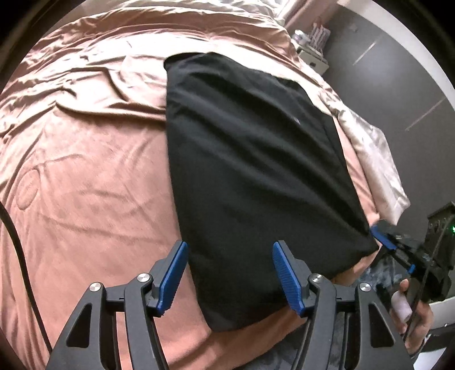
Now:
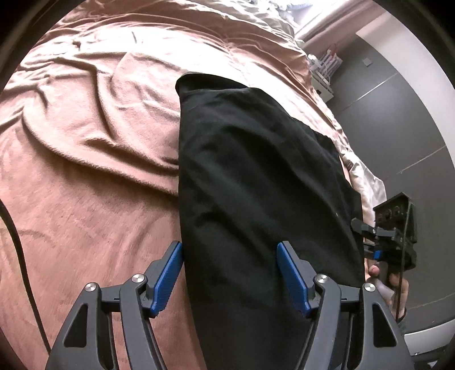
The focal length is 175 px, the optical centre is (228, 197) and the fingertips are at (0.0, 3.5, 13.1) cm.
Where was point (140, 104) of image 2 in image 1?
[142, 82]
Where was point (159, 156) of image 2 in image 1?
[156, 105]
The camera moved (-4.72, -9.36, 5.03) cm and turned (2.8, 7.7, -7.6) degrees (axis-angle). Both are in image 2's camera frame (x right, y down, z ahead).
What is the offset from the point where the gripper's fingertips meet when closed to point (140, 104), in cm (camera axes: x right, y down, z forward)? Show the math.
Same point in image 1: (142, 82)
Lens distortion: too large to triangulate
Estimated depth: about 15.3 cm
Right of the camera: about -9.7 cm
Down from the camera: about -10.2 cm
Offset = (right, down, depth) - fingertips = (-9.7, -10.2, 15.3) - (0.0, 3.5, 13.1) = (-9.7, -13.7, 2.2) cm
Would the fingertips close on that exact spot? no
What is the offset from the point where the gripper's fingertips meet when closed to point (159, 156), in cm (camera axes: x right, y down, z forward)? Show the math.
Same point in image 1: (156, 105)
Lens distortion: too large to triangulate
Estimated depth: about 14.5 cm
Right of the camera: about -6.3 cm
Down from the camera: about -3.7 cm
Offset = (right, down, depth) - fingertips = (-6.3, -3.7, 14.5) - (0.0, 3.5, 13.1) = (-6.3, -7.2, 1.4) cm
Would the fingertips close on that exact spot? no
